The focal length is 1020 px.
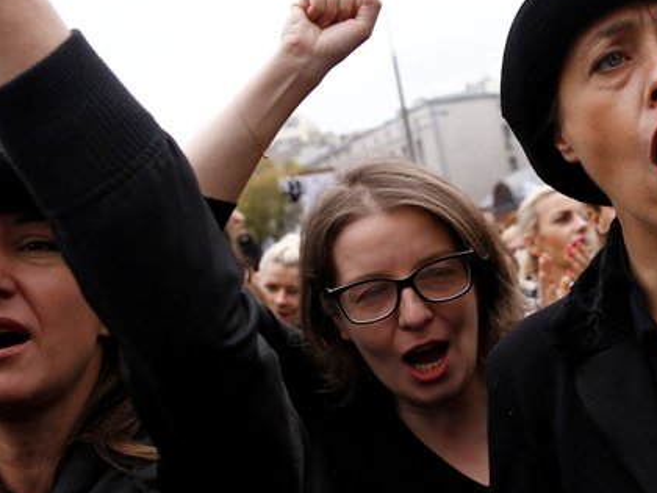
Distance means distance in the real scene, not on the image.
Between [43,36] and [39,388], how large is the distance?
730mm

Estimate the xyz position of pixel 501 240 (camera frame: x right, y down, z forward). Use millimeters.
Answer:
(482, -17, 2823)

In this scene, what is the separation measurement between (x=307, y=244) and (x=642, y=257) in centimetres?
117

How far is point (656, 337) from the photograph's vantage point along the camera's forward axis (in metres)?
1.68

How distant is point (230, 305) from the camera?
1444 mm

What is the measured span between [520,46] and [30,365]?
103 cm

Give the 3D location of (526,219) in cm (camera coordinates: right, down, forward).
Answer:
(108, -14, 550)

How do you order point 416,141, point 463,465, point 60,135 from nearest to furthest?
point 60,135 < point 463,465 < point 416,141

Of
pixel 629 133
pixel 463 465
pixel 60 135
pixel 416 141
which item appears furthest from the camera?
pixel 416 141

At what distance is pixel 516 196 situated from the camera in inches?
421

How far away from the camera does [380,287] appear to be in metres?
2.59

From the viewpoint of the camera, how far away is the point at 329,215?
9.07 ft

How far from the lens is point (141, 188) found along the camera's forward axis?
134cm

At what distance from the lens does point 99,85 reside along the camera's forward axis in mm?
1346

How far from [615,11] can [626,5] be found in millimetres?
22

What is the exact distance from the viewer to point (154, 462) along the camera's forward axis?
70.7 inches

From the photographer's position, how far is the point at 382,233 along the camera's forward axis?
260cm

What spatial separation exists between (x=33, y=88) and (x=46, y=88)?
0.6 inches

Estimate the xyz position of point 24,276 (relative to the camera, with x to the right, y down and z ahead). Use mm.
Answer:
(-518, 49, 1867)

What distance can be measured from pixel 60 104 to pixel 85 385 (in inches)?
30.1

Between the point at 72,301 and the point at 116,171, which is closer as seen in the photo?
the point at 116,171

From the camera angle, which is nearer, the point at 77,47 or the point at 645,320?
the point at 77,47
